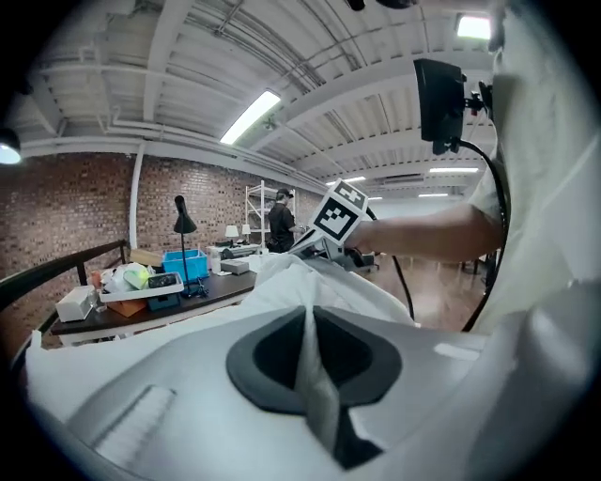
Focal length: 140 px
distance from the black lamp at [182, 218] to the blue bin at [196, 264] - 0.4m
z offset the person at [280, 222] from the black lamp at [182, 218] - 1.3m
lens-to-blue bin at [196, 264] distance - 0.8m
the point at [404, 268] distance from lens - 3.3m
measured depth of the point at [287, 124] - 1.8m
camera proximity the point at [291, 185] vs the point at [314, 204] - the point at [291, 185]
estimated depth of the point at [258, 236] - 3.2m
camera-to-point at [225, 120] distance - 1.9m
